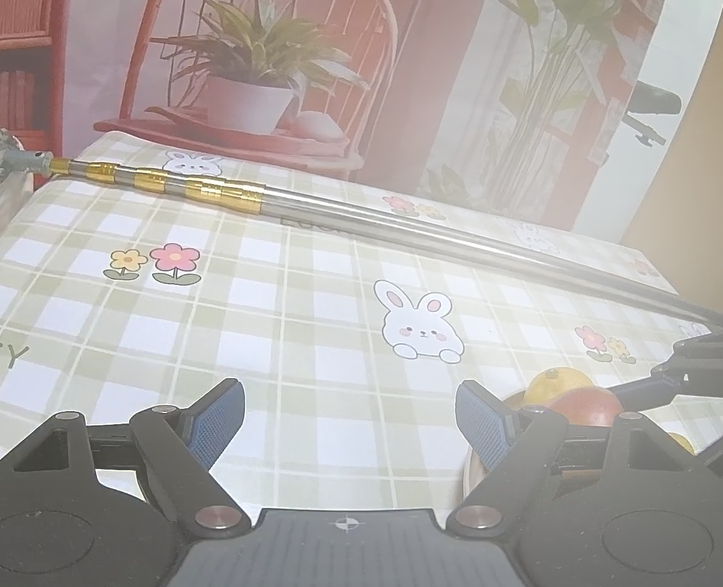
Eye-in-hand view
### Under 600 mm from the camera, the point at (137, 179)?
Yes.

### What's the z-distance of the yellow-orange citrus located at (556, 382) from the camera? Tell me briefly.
Depth: 245 mm.

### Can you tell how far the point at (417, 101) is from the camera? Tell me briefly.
Estimated at 677 mm.

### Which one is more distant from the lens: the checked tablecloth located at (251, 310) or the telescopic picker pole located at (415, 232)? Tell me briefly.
The telescopic picker pole lies farther out.

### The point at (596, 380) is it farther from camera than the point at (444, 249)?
No.

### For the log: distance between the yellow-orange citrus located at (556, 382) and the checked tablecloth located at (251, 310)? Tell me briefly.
212 mm or so.

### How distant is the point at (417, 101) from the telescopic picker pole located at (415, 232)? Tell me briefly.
Roughly 357 mm in a straight line.

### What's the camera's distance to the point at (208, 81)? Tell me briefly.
The camera is 594 mm from the point at (208, 81).

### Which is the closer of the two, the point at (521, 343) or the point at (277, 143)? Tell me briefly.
The point at (521, 343) is the nearer one.

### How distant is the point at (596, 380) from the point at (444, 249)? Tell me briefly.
Around 203 mm, point to point.

